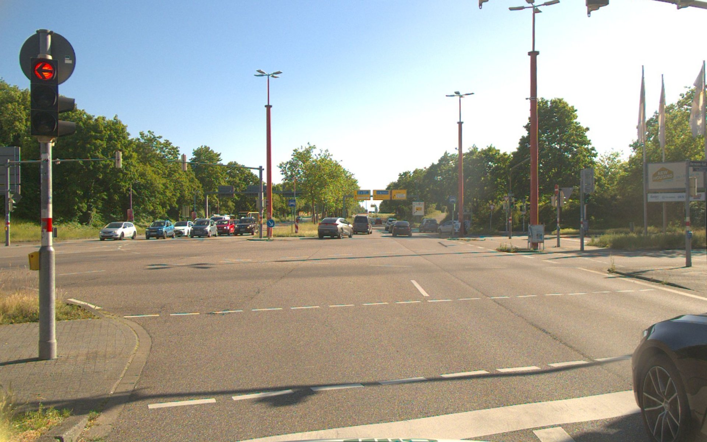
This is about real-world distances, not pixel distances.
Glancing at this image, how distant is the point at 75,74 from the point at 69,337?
10.9 ft

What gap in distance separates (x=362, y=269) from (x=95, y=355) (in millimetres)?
12134

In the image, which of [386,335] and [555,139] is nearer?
[386,335]

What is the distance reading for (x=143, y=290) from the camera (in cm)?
1289

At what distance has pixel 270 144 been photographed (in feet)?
157

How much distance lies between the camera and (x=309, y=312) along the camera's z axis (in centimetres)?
1010

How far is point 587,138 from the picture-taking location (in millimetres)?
66181

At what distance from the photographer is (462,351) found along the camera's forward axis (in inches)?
279

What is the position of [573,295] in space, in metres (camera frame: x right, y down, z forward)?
(4.55, 1.58, 12.62)

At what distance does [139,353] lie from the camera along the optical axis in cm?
701

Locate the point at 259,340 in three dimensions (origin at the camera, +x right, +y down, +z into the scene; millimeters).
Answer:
(-1306, 1532, 7742)

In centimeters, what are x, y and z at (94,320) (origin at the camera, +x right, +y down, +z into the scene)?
(-410, 153, 921)

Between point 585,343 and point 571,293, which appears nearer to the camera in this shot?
point 585,343

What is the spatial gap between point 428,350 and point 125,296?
7496mm

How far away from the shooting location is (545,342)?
7702mm

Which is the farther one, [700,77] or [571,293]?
[700,77]

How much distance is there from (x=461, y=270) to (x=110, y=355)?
13008 mm

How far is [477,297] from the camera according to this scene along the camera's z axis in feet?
39.7

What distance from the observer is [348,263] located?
67.6 feet

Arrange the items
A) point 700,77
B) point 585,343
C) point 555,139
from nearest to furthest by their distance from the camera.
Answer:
point 585,343
point 700,77
point 555,139

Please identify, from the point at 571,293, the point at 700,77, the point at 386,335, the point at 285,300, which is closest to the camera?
the point at 386,335

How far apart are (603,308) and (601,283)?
4.54 m

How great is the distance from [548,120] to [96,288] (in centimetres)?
6082
